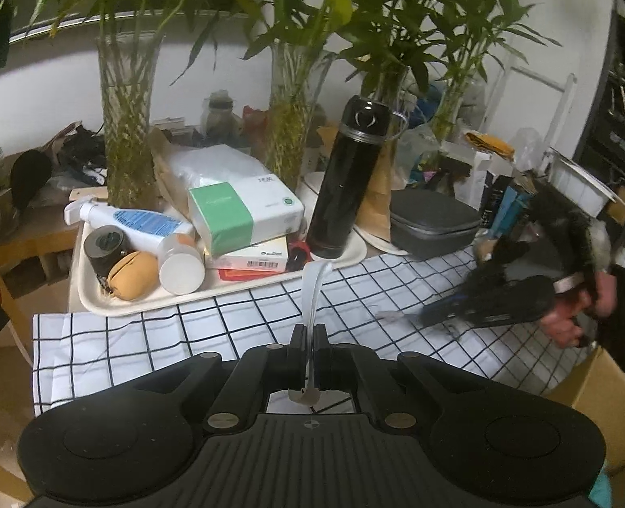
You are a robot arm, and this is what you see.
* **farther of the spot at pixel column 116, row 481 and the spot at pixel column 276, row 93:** spot at pixel column 276, row 93
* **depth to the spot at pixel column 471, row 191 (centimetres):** 62.1
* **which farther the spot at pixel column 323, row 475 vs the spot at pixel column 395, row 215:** spot at pixel column 395, row 215
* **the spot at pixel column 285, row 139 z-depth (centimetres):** 44.9
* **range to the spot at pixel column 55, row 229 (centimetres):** 46.0
